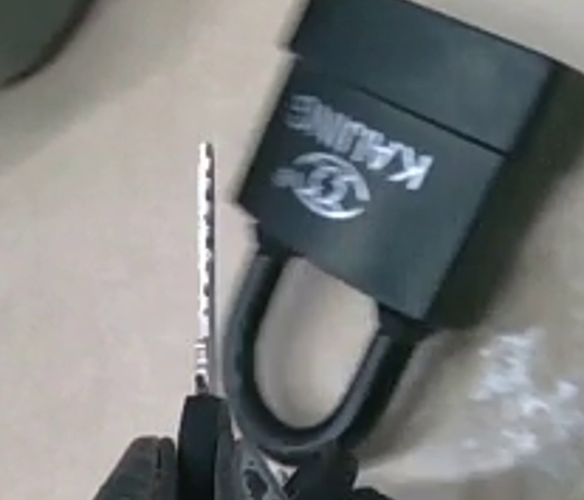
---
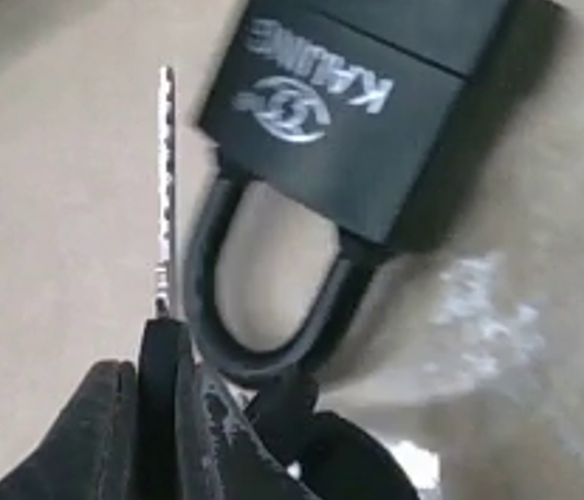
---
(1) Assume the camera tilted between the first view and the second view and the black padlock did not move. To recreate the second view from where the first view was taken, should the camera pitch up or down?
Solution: Down.
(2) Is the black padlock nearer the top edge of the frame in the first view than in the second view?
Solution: No.
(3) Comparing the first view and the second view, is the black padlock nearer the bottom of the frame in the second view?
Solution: No.
